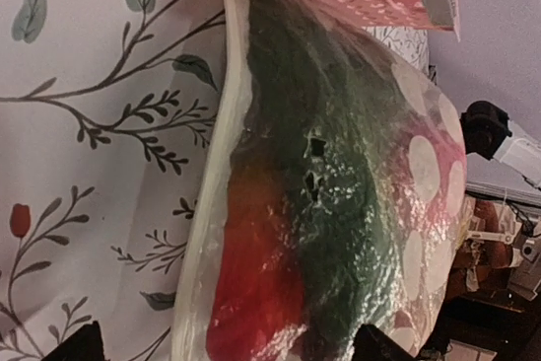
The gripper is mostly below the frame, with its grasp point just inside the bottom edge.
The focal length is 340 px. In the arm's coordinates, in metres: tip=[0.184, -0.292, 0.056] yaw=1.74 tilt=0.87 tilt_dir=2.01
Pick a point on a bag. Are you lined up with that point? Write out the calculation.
Bag: pixel (325, 229)
Going straight down, the gripper lands at: (203, 330)
Offset right in the image ≈ 0.037 m
Offset up in the image ≈ 0.029 m
Image right, in the arm's axes = (cos(yaw), sin(yaw)) = (cos(1.74), sin(1.74)) = (-0.168, 0.986)
Image up, in the arm's axes = (-sin(yaw), cos(yaw)) = (-0.986, -0.168)
Move = offset right × image right + offset up × image up = 0.037 × (-0.168, 0.986) + 0.029 × (-0.986, -0.168) = (-0.035, 0.032) m
Goal = tip + move = (0.184, -0.292) + (-0.035, 0.032) = (0.149, -0.260) m
Length of the move = √((-0.035)² + 0.032²) = 0.047 m
Lined up (within 0.02 m)? 0.047 ≥ 0.02, so no
